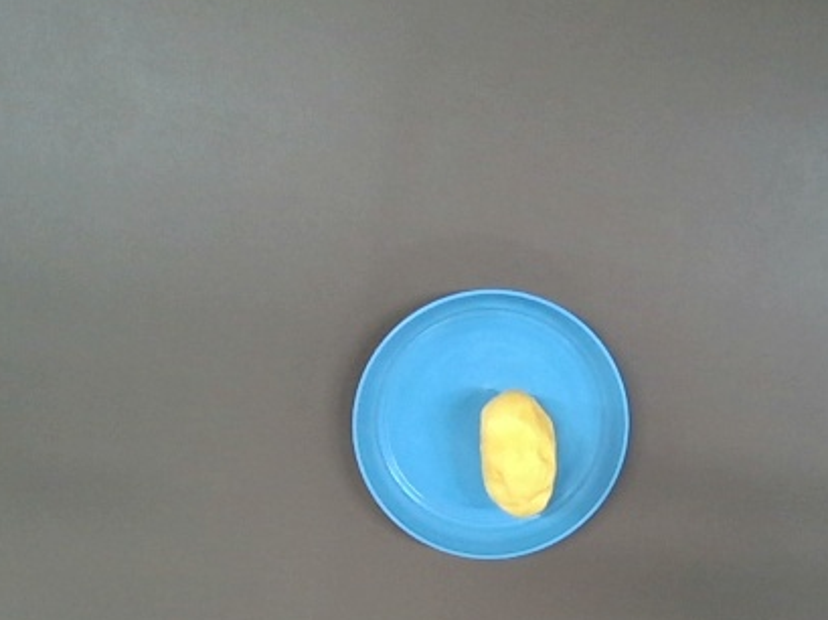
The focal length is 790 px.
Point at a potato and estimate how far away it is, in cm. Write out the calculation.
Position in the image: (517, 436)
Endpoints: (518, 392), (518, 515)
Span in the image = 515 - 392 = 123 px
Real span ~ 8.6 cm
Distance from the camera = focal length * real span / span in the image = 790 * 8.6 / 123 = 55.2 cm
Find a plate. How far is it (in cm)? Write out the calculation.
Position in the image: (472, 345)
Endpoints: (353, 424), (628, 424)
Span in the image = 628 - 353 = 275 px
Real span ~ 19.7 cm
Distance from the camera = focal length * real span / span in the image = 790 * 19.7 / 275 = 56.6 cm
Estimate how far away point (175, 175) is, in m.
0.539
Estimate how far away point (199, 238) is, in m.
0.549
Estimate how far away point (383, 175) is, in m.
0.543
